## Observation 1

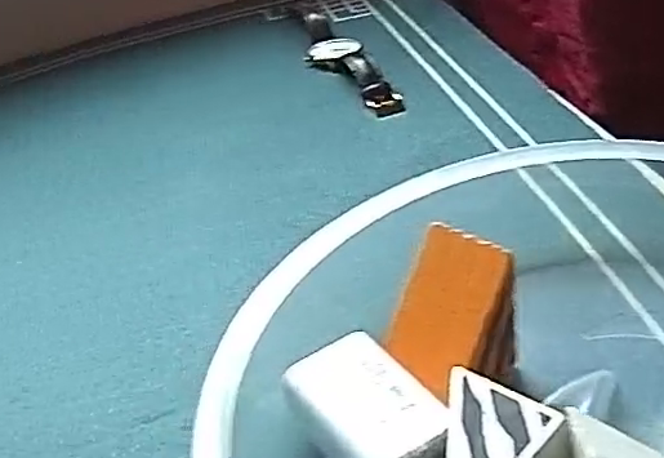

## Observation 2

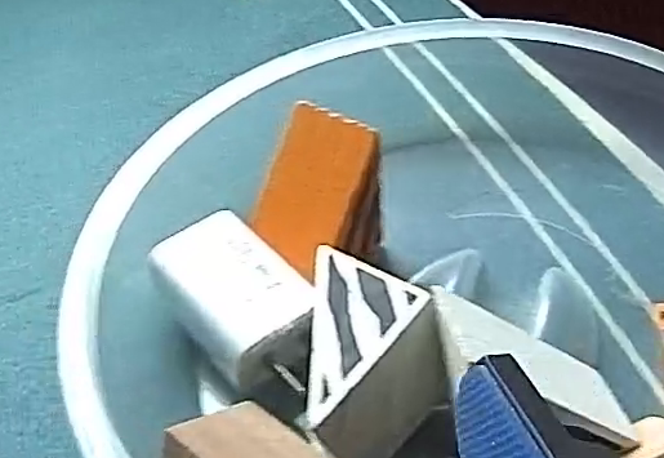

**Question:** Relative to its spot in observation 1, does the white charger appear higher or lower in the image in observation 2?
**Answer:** higher

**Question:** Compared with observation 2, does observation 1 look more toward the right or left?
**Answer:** left

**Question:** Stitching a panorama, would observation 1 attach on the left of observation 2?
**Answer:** yes

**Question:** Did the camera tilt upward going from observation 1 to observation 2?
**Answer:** no

